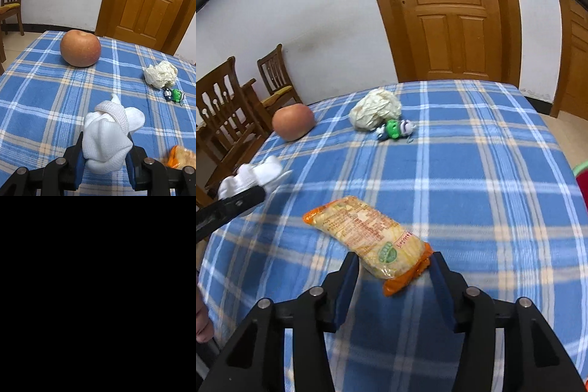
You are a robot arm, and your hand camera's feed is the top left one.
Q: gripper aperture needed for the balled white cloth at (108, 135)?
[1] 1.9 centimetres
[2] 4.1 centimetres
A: 2
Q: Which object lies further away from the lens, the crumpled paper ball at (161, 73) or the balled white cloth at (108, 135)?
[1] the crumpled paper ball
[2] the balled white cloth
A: 1
